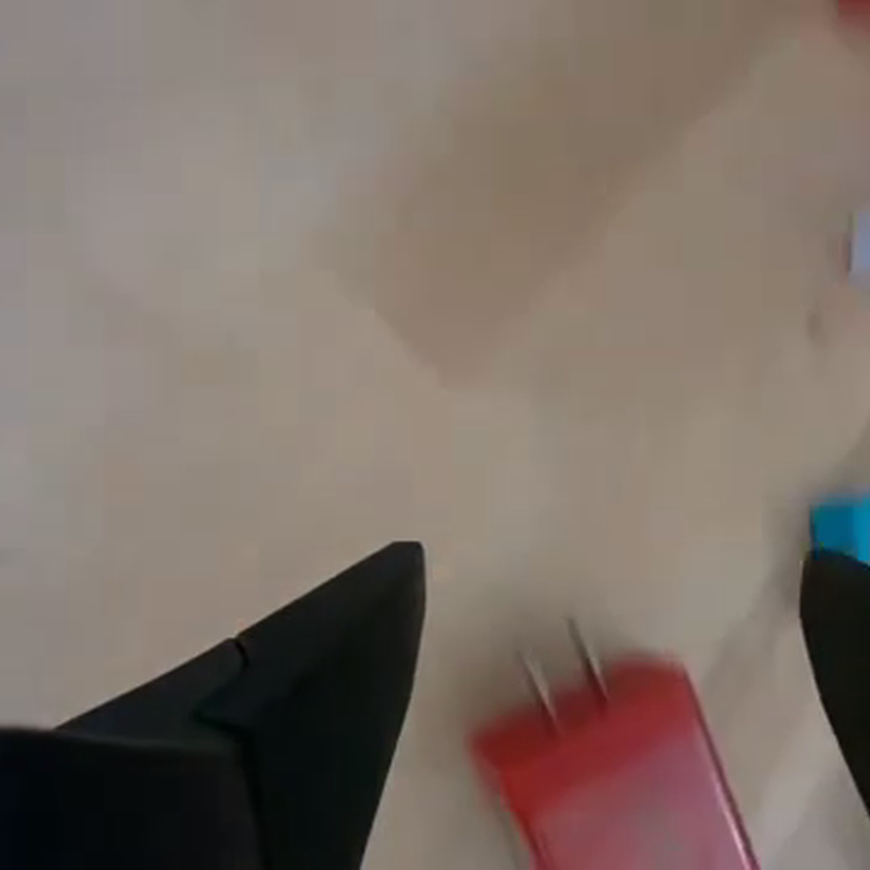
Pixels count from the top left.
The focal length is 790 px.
Suppose you drive the end effector forward by 0.019 m. Would you still come up short of the red plug at pixel (595, 757)? (yes/no) yes
Homework: in the wrist camera image, how far above or below the gripper axis is the red plug at pixel (595, 757) in metres? Leave out the unit. Use signs: + is up. -0.058
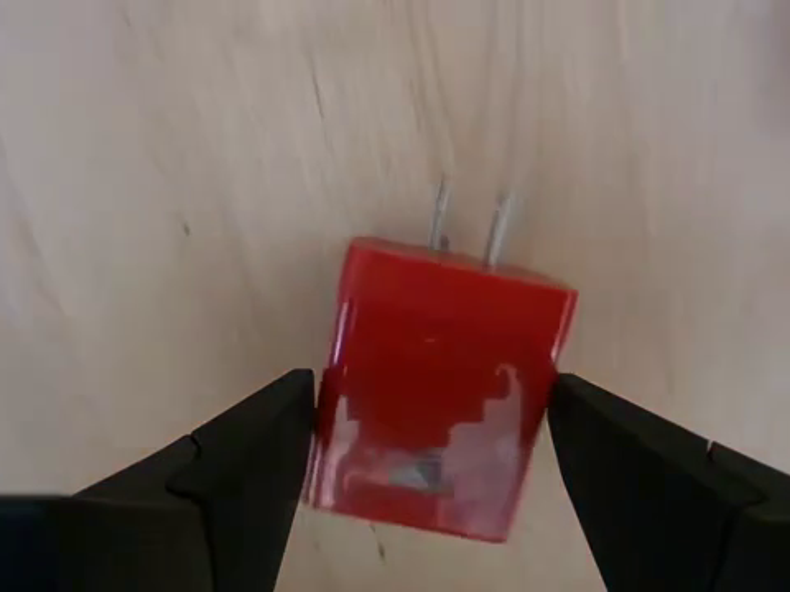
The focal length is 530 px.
Homework: in the wrist camera image, how far above or below the gripper axis is the red plug adapter at pixel (453, 321) in metres? Leave out the unit. Count up as positive. 0.018
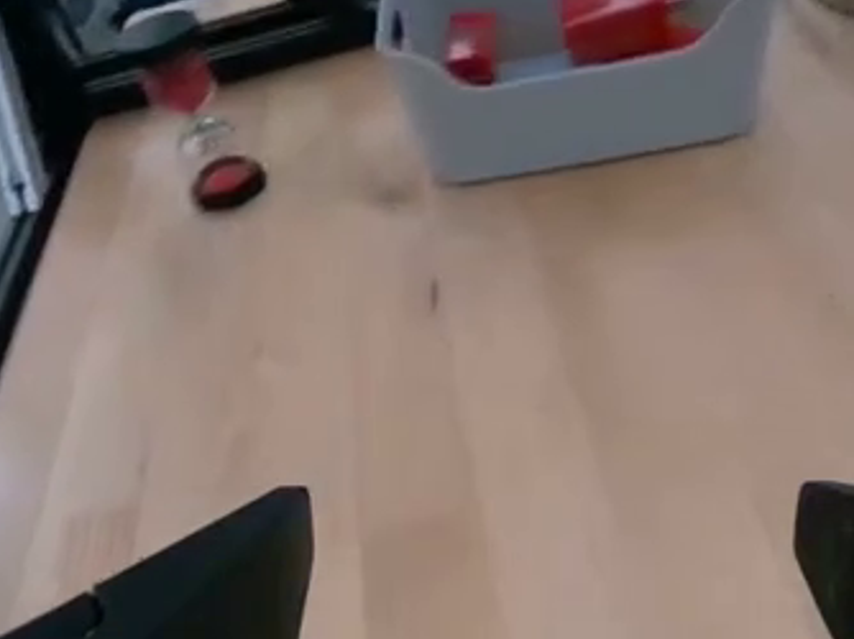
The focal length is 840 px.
Homework: in the wrist camera image, how far above or below the gripper axis is the red block at pixel (620, 11) in metres? Leave out the unit. Count up as positive. 0.086
